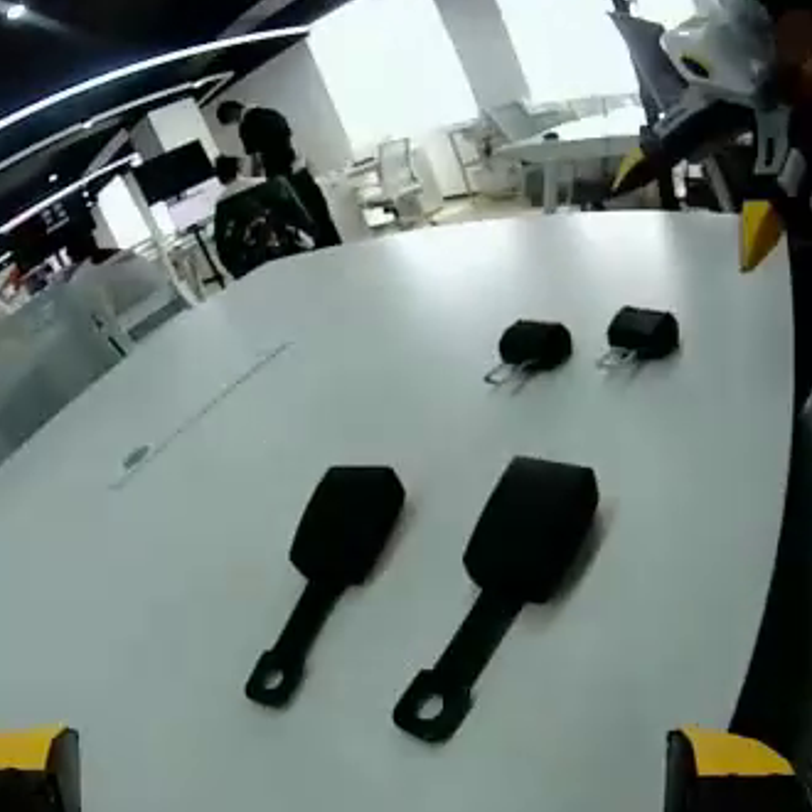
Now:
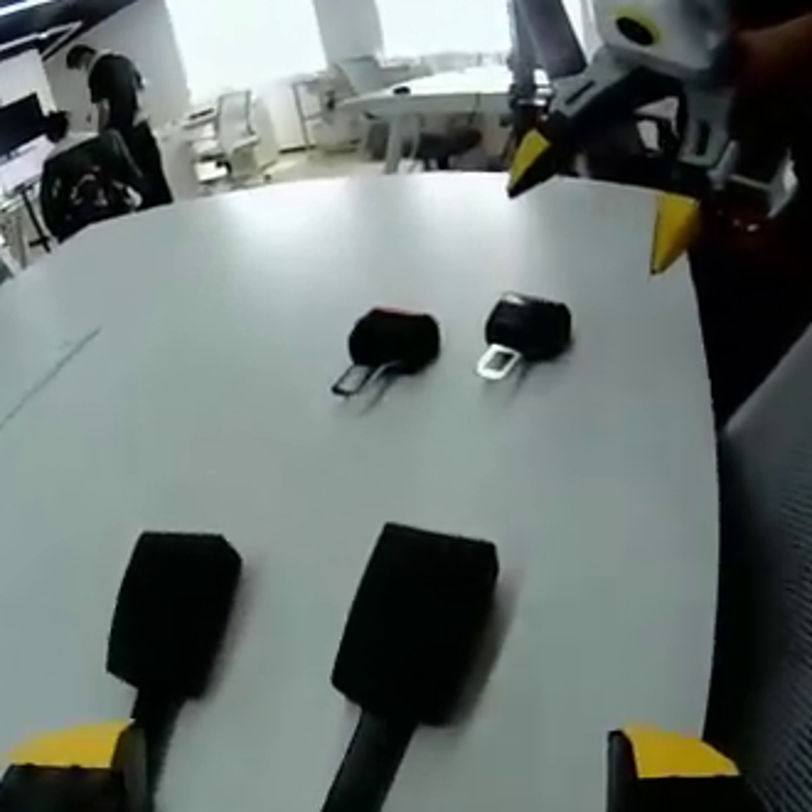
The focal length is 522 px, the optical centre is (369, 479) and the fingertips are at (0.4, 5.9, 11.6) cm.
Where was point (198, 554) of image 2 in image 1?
[371, 480]
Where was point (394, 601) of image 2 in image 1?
[515, 510]
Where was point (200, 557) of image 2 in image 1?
[372, 482]
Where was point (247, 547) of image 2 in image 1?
[409, 487]
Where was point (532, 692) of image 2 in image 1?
[621, 592]
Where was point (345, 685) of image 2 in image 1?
[472, 568]
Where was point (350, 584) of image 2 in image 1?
[483, 497]
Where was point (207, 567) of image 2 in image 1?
[377, 490]
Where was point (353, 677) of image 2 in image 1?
[478, 563]
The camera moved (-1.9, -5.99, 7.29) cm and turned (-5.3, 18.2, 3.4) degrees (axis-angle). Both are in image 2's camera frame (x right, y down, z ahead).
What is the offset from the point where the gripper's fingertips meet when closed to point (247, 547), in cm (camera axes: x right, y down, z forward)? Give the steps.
In image 1: (409, 487)
Lens distortion: small
With the camera's turn undone = (409, 487) rotated by (5.3, -18.2, -3.4) degrees = (239, 440)
Parallax in y = 440 - 547 = -107 px
Pixels from centre = 440 - 479 = -39 px
Depth = (focal length * move down - pixels from centre * move ahead) / parallax = (522 * (-5.99) - (-39) * 7.29) / (-107) = (-3126.78 - (-284.31)) / (-107) = -2842.47 / (-107) = 26.6 cm
Right of the camera ~ -6.4 cm
Down from the camera ~ 3.5 cm
Offset = (right, down, depth) - fingertips = (-6.4, 3.5, 26.6) - (0.4, 5.9, 11.6) = (-6.8, -2.4, 15.0) cm
Would the fingertips close on that exact spot? no
